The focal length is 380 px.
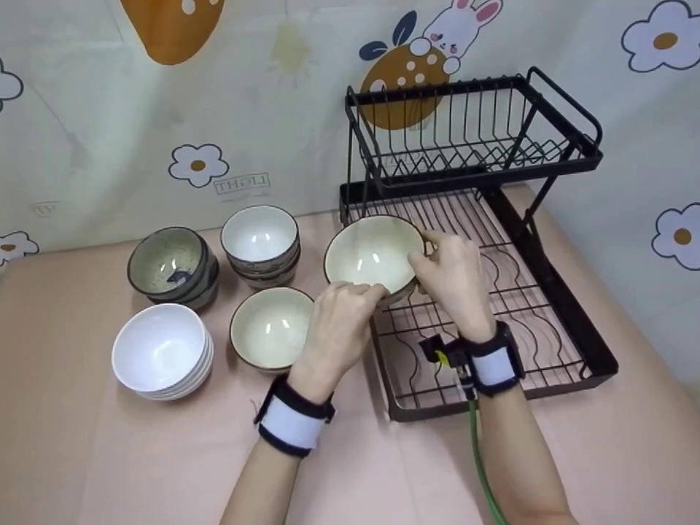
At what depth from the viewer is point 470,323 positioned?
0.38 meters

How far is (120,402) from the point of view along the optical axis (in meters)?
0.51

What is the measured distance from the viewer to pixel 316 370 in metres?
0.37

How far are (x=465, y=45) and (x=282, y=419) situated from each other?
0.52 meters

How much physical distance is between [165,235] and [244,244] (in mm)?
120

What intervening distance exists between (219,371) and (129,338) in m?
0.13

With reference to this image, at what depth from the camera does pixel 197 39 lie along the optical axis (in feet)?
1.31

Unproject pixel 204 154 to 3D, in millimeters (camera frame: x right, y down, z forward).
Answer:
(-219, -163, 560)

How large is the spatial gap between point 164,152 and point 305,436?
0.43 meters

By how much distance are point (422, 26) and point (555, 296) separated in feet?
1.38

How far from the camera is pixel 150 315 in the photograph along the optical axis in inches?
18.89

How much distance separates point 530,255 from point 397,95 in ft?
1.05

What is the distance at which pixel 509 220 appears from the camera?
664 mm

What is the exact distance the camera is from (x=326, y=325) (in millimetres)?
387

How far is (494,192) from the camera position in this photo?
2.298ft

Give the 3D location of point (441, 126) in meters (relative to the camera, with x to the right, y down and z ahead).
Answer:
(0.159, -0.237, 0.674)

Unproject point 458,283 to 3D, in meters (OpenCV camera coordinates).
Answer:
(0.108, 0.021, 0.387)

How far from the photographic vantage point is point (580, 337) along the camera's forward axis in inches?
21.43
